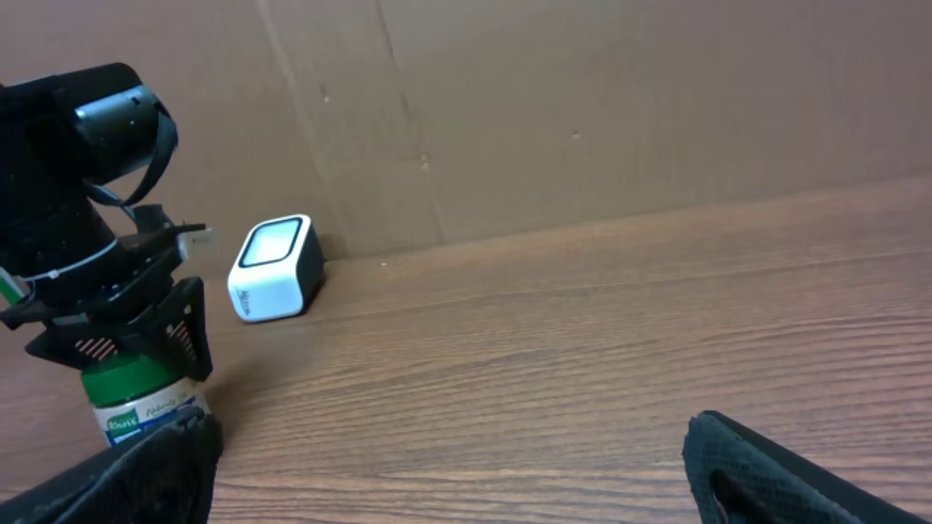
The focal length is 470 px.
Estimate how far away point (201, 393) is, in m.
0.369
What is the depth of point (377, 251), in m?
0.687
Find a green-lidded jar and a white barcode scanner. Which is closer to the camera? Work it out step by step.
Green-lidded jar: at (137, 392), depth ~ 32.9 cm
White barcode scanner: at (277, 274), depth ~ 54.9 cm
Depths: 32.9 < 54.9
Closer to the camera: green-lidded jar
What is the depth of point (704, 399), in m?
0.318
